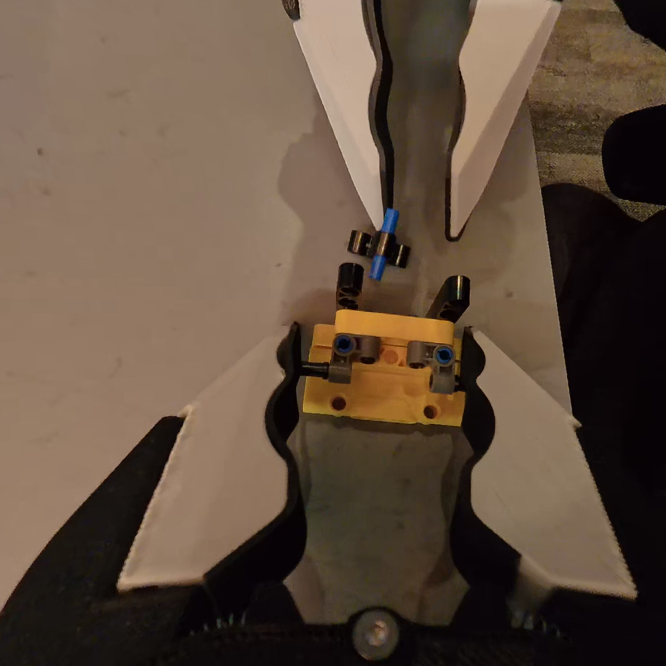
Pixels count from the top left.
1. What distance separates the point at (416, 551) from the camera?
13.0 centimetres
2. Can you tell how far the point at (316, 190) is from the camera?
17.6 centimetres
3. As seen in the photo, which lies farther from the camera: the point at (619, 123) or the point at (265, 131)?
The point at (619, 123)
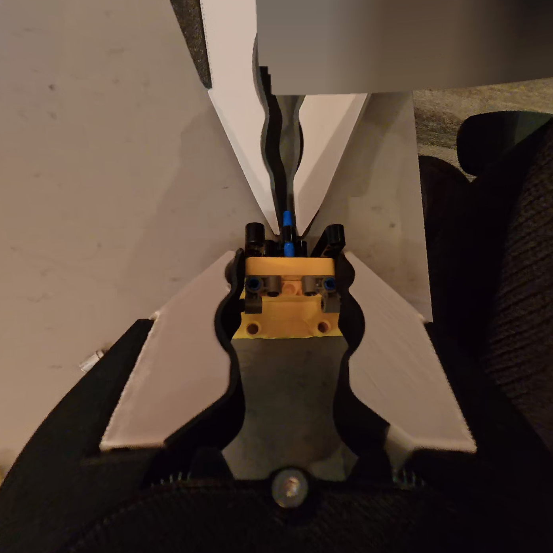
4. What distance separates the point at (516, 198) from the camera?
17.0 centimetres
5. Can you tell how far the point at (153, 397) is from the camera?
7.2 centimetres
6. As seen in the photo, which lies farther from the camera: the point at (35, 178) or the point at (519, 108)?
The point at (519, 108)
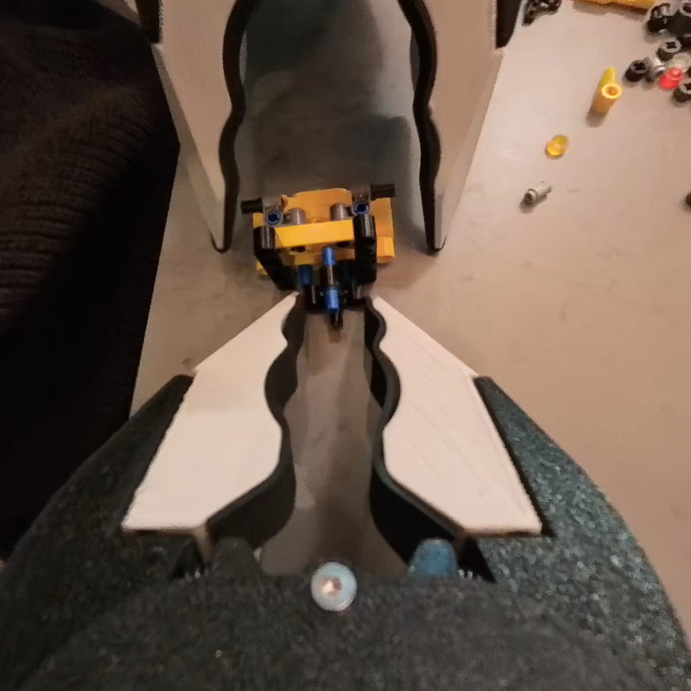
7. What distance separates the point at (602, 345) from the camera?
14.7 centimetres
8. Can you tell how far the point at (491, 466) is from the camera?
7.4 centimetres
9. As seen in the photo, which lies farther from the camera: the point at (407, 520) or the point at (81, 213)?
The point at (81, 213)
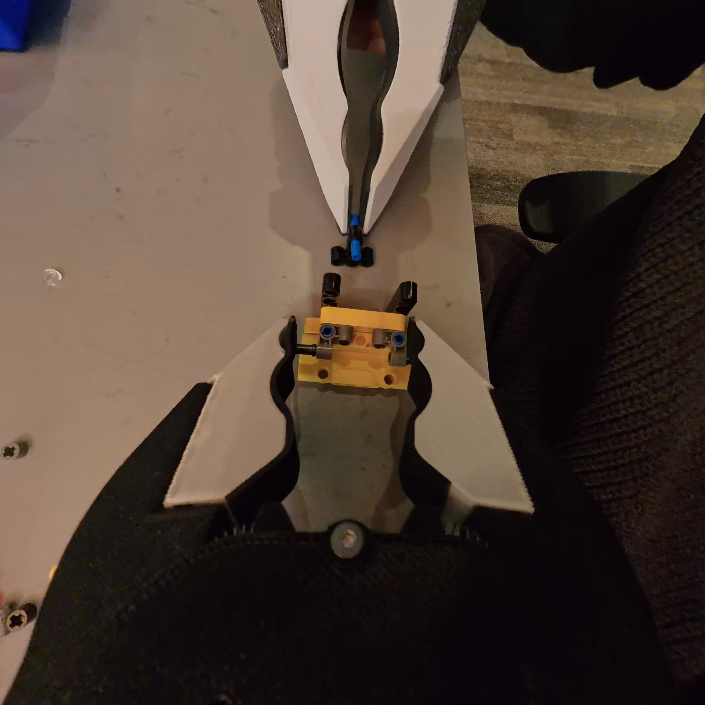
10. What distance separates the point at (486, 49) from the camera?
128.3 centimetres
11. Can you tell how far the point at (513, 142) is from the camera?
117.6 centimetres
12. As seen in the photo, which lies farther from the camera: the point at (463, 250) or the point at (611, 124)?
The point at (611, 124)
